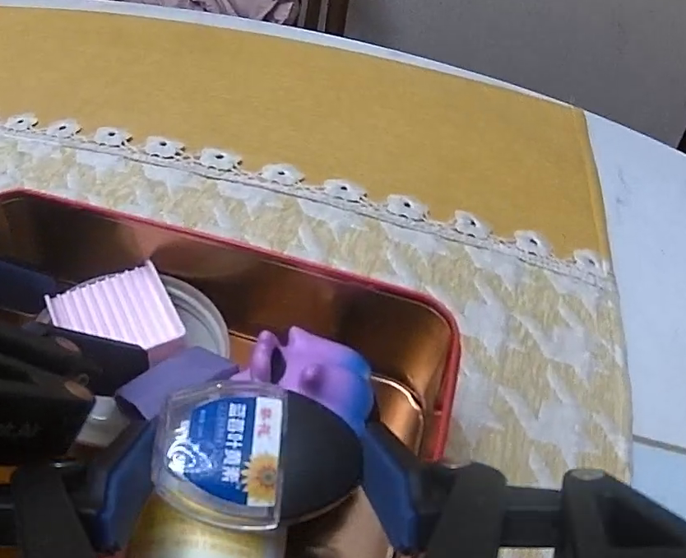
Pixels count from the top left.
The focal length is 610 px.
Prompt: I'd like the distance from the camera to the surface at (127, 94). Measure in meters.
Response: 0.377 meters, roughly.

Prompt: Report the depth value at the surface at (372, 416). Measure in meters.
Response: The surface at (372, 416) sits about 0.194 meters away.

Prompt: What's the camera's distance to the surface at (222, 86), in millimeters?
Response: I'd say 391 millimeters.

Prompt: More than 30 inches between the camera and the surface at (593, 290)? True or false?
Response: False

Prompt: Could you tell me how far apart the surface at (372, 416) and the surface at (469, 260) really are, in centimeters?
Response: Estimated: 13.6 centimeters.

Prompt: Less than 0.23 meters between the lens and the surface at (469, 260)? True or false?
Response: False

